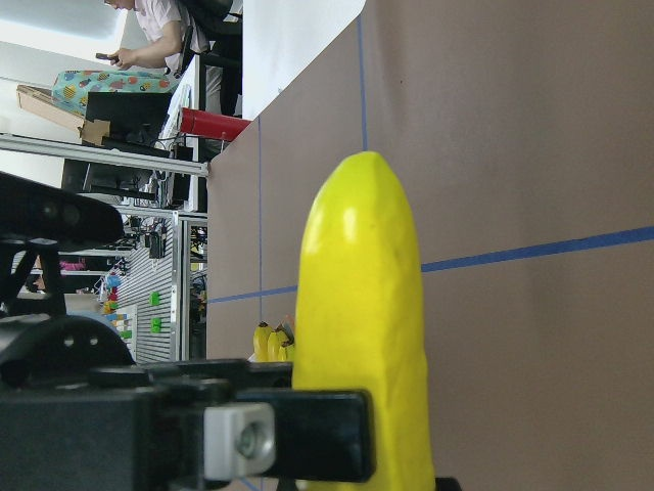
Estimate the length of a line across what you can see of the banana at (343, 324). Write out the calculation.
Actual size ~ 3.6 cm
Endpoints: (297, 328), (422, 320)
Size in pixels = sqrt((422 - 297)**2 + (328 - 320)**2) = 125 px
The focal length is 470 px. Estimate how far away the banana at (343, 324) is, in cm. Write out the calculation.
Depth = focal length * actual size / size in pixels = 470 * 3.6 / 125 = 13.5 cm
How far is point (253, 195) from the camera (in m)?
1.056
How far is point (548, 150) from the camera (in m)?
0.428
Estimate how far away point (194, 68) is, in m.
2.032
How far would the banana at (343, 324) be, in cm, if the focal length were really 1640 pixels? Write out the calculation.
Depth = focal length * actual size / size in pixels = 1640 * 3.6 / 125 = 47.2 cm
